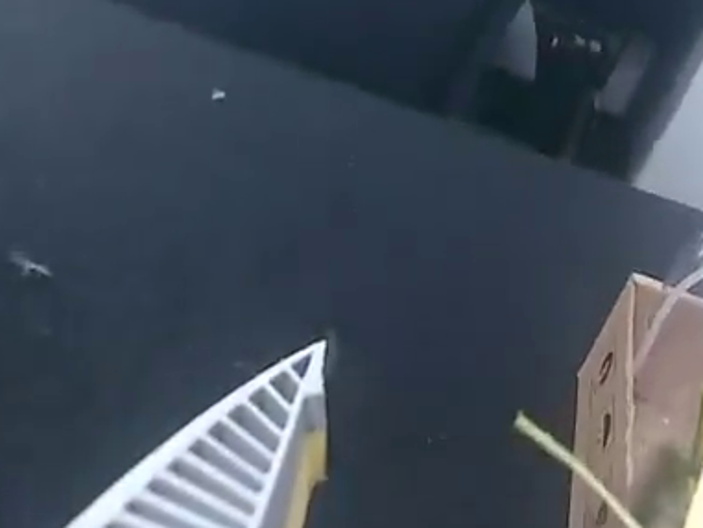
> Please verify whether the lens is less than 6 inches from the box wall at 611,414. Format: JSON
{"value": false}
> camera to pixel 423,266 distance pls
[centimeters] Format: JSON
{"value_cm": 38.3}
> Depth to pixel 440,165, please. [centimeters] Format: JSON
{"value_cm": 45.2}
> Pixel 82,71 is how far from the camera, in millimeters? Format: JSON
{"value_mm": 432}
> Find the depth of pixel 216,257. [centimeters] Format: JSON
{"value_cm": 35.4}
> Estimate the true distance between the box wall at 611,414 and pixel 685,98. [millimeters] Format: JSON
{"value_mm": 1769}
